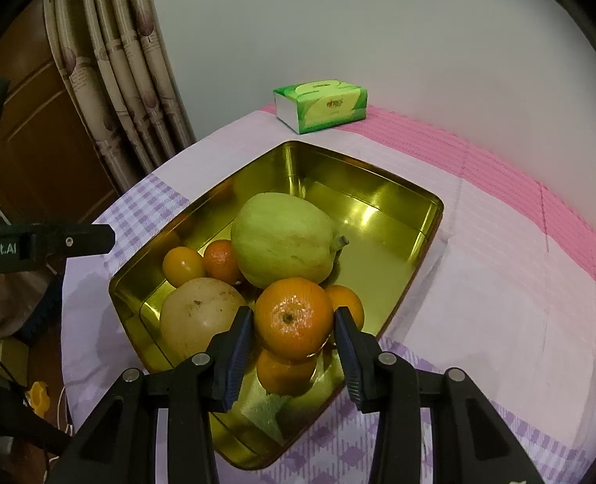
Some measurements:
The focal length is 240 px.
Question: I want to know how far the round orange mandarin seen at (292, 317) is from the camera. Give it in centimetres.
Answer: That's 10.1 centimetres.

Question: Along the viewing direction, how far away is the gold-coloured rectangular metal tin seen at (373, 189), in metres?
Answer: Close to 0.218 metres.

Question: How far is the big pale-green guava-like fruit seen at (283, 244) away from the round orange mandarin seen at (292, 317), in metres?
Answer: Somewhere around 0.037 metres.

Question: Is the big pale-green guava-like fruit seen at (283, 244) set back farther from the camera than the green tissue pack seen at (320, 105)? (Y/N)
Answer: N

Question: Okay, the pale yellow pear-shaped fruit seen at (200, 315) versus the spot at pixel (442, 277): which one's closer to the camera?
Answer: the pale yellow pear-shaped fruit seen at (200, 315)

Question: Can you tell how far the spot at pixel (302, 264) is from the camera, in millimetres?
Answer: Close to 127 millimetres.

